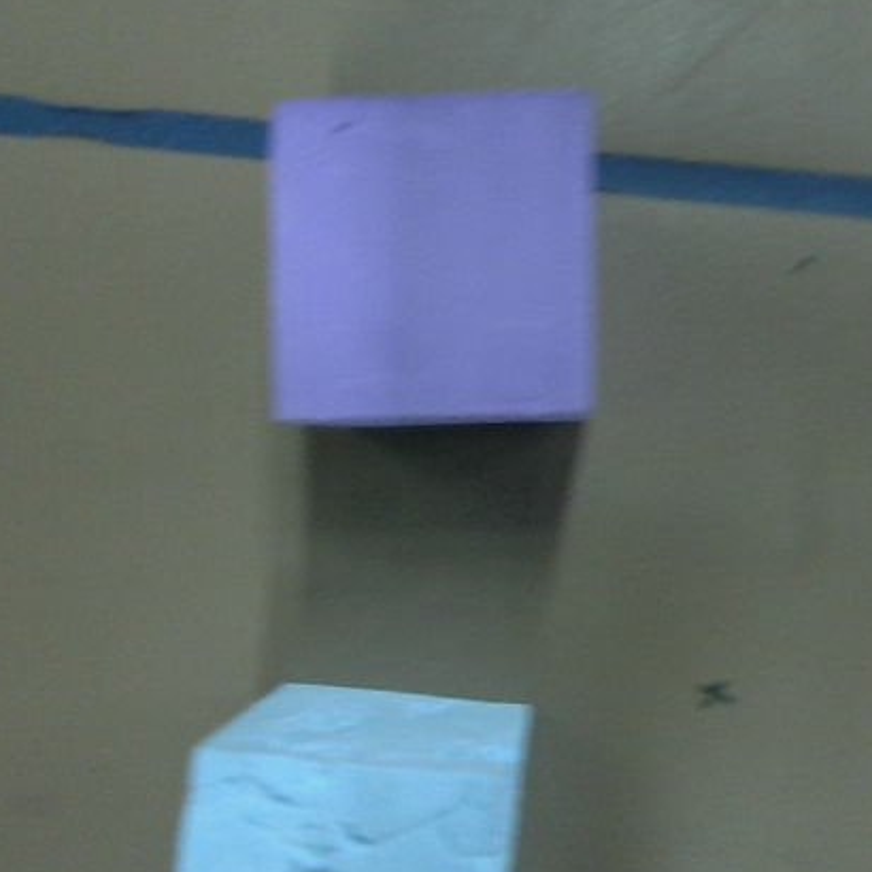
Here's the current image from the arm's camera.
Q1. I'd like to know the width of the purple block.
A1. 6.0 cm

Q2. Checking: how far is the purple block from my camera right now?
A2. About 18.3 cm.

